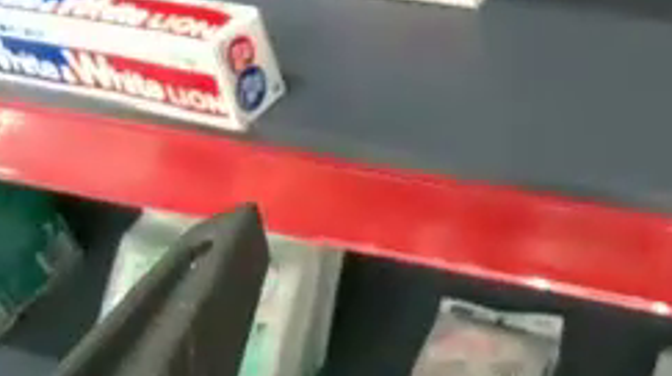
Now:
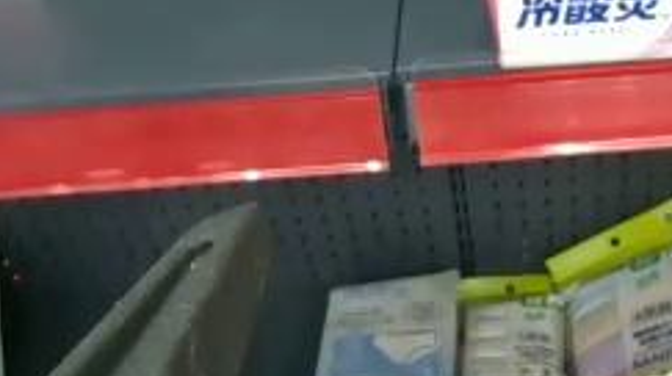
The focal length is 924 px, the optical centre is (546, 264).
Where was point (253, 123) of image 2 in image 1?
out of view
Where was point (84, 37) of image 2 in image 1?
[520, 91]
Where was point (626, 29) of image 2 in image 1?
out of view
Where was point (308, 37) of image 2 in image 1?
out of view
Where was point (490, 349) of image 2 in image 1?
out of view
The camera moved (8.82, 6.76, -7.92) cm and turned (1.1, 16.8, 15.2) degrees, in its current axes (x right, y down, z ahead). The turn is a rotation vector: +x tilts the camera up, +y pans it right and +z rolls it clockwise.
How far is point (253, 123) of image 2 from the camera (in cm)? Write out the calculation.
In image 1: out of view, so can't triangulate
Estimated depth ≈ 42.6 cm
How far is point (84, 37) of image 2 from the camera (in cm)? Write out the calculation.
In image 1: (520, 91)
Lens distortion: small
Without the rotation = (520, 91) rotated by (-1.1, -16.8, -15.2) degrees = (196, 150)
Shift in y = 150 − 37 = 113 px
Pixels from centre = 150 − 264 = -114 px
Depth = (focal length × move down − pixels from centre × move ahead) ÷ shift = (924 × 6.76 − (-114) × (-7.92)) ÷ 113 = (6246.24 − 902.88) ÷ 113 = 5343.36 ÷ 113 = 47.3 cm
